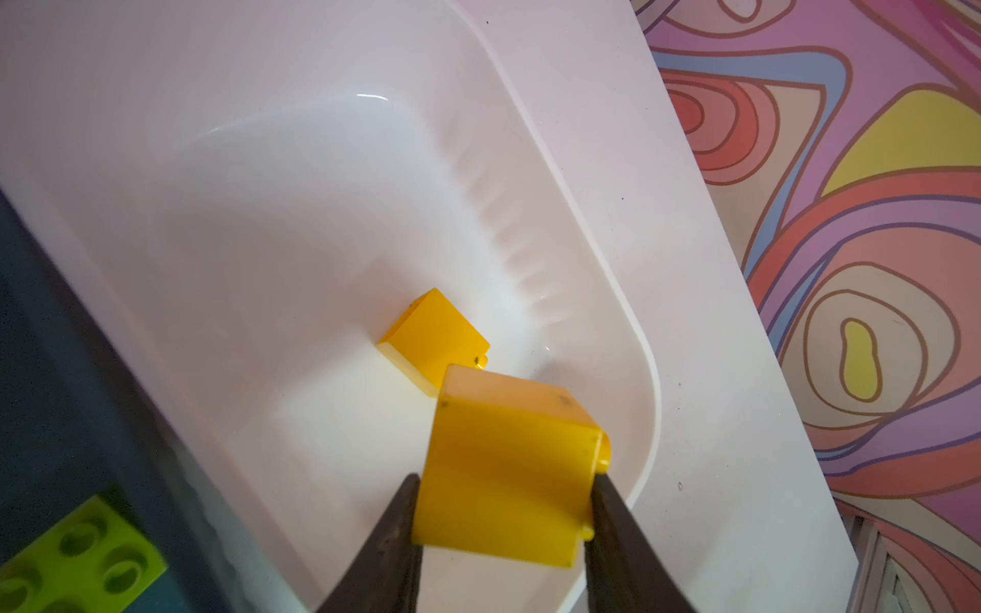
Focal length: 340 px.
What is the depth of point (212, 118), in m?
0.14
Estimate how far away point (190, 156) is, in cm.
14.4
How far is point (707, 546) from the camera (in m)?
0.27
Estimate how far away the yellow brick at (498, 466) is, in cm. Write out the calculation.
Real size ≈ 3.9 cm
Opposite edges: (428, 452), (591, 486)
Apparent size = √((591 − 428)² + (486 − 452)²) = 167 px
Depth = focal length × real size ÷ apparent size = 340 × 3.9 ÷ 167 = 7.9 cm
